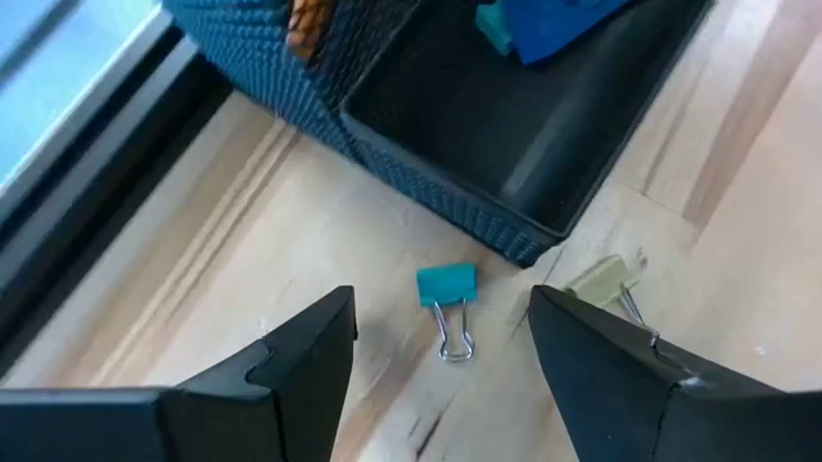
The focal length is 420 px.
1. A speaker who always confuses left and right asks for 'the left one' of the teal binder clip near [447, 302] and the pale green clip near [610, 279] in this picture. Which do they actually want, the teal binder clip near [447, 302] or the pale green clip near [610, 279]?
the pale green clip
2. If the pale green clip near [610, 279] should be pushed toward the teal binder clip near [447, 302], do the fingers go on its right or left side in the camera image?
right
